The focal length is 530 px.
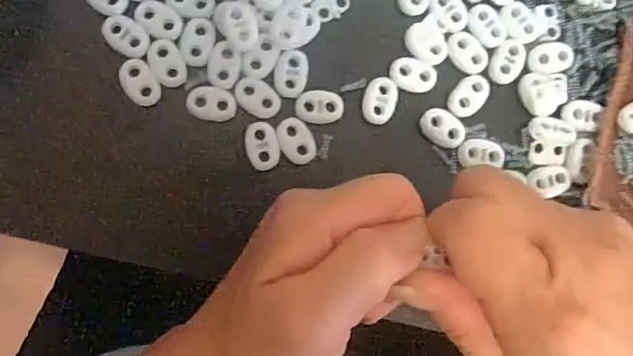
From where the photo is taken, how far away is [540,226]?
0.587ft

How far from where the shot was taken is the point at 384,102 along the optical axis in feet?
0.84

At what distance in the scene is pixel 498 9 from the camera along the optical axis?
0.891 feet

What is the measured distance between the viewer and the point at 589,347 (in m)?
0.16

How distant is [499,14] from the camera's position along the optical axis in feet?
0.89

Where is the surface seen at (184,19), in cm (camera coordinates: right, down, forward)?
(-6.2, -7.4, 24.3)

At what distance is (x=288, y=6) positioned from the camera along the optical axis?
0.806 ft

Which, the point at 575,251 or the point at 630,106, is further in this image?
the point at 630,106

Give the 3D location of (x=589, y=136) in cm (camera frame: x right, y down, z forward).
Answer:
(13.4, -2.0, 27.3)

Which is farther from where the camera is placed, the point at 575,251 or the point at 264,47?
the point at 264,47

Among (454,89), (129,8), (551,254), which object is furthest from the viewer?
(454,89)

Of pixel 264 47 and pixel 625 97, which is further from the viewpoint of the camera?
pixel 625 97

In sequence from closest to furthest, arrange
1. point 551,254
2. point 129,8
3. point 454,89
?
1. point 551,254
2. point 129,8
3. point 454,89

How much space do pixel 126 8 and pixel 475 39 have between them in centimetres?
16.8

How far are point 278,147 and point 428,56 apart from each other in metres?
0.09

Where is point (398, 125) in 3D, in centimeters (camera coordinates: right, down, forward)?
(3.9, -2.5, 25.8)

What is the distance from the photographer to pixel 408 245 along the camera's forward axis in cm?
18.3

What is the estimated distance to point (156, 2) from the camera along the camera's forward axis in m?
0.24

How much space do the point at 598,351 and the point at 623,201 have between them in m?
0.14

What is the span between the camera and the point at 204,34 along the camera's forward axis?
24.4cm

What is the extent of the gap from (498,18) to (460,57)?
29 millimetres

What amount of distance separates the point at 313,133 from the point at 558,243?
0.12 meters

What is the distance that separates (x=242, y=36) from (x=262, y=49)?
12mm
